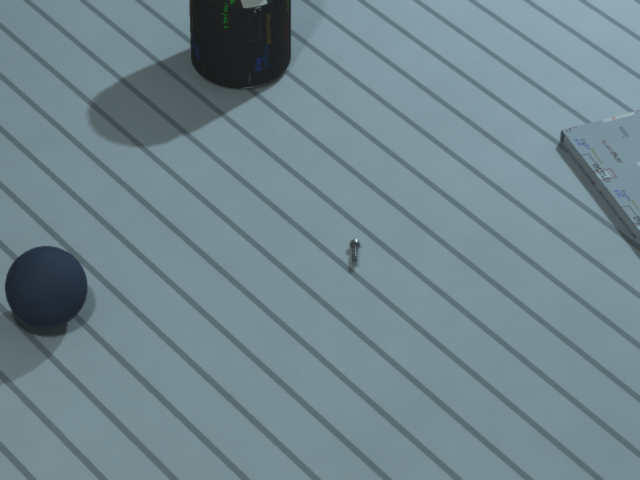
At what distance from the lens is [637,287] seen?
5.253 ft

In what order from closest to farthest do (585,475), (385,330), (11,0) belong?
1. (585,475)
2. (385,330)
3. (11,0)

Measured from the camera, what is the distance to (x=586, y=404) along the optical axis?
151.4 cm

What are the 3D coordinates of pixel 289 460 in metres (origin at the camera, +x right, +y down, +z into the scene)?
(-0.020, 0.145, 1.472)

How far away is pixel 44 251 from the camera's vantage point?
1537mm

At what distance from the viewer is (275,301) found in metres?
1.585

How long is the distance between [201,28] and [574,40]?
0.309 metres

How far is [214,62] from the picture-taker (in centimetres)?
174.8

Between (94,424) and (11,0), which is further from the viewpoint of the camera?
(11,0)

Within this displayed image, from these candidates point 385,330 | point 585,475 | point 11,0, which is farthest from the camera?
point 11,0

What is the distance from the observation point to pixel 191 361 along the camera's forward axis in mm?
1539

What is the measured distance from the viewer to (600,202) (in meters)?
1.670

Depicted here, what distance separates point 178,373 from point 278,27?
33.4 cm

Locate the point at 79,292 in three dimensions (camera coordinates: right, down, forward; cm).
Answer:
(-16.5, 3.6, 153.7)

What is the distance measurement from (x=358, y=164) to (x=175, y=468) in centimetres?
33.5

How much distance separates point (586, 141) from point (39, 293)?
446mm

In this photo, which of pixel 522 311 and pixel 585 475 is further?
pixel 522 311

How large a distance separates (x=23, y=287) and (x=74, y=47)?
1.097 feet

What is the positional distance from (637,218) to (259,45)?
0.324 m

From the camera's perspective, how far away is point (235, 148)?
171.1 cm

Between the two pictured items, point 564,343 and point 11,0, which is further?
point 11,0

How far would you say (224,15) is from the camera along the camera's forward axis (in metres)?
1.713

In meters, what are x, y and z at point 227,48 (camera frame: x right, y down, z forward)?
(-0.071, -0.148, 1.734)
